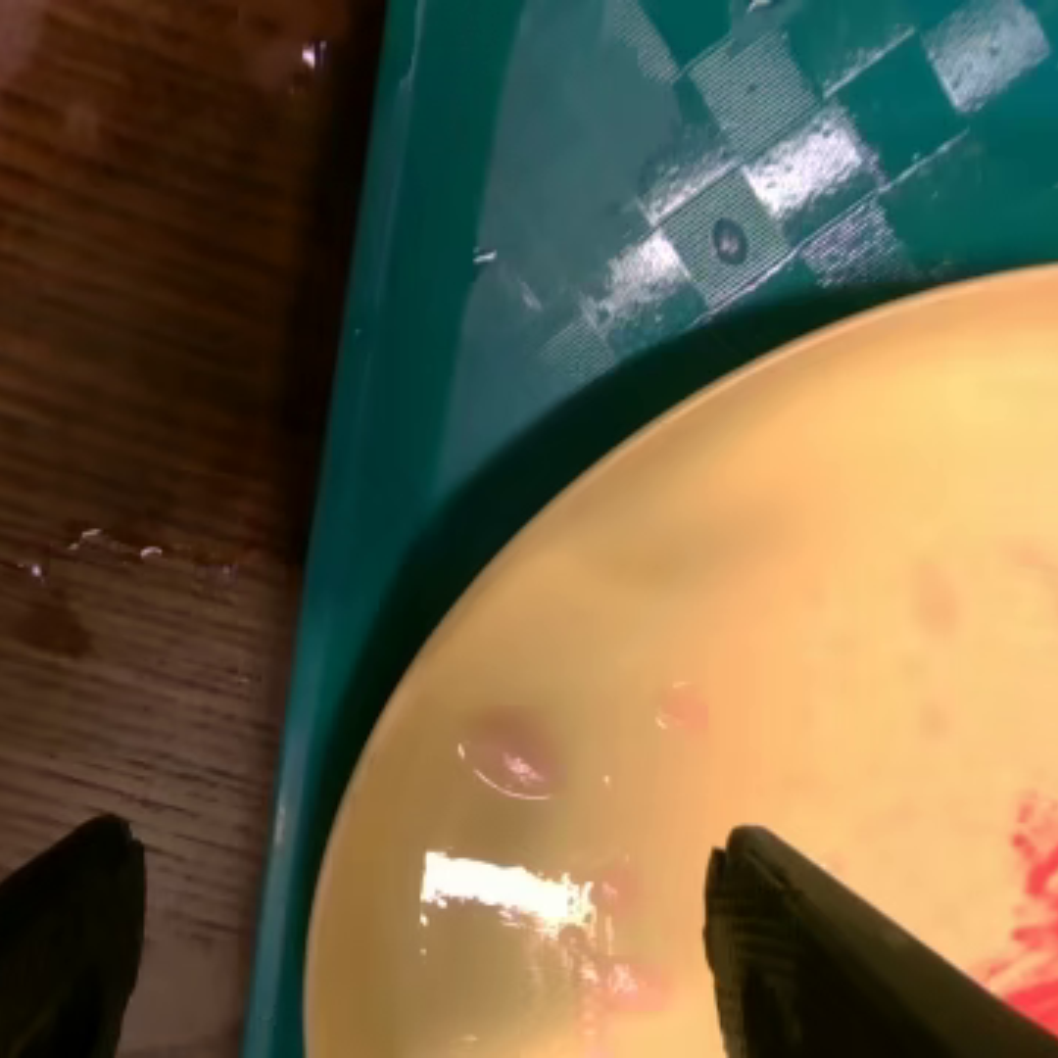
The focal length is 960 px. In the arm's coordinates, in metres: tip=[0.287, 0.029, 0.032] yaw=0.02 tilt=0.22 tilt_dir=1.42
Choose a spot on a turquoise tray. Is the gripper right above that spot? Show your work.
Turquoise tray: at (486, 265)
Going straight down, the gripper lands at: (416, 737)
Offset right in the image: about 0.008 m
Offset up in the image: about 0.060 m
Image right, in the arm's axes = (cos(yaw), sin(yaw)) = (cos(0.02), sin(0.02)) = (1.000, 0.020)
Image up, in the arm's axes = (-sin(yaw), cos(yaw)) = (-0.020, 1.000)
Move = offset right * image right + offset up * image up = 0.008 * (1.000, 0.020) + 0.060 * (-0.020, 1.000) = (0.007, 0.060) m
Target = tip + move = (0.287, 0.029) + (0.007, 0.060) = (0.294, 0.089) m
Length of the move = sqrt(0.007^2 + 0.060^2) = 0.060 m
Lined up (within 0.02 m)? 0.060 >= 0.02, so no
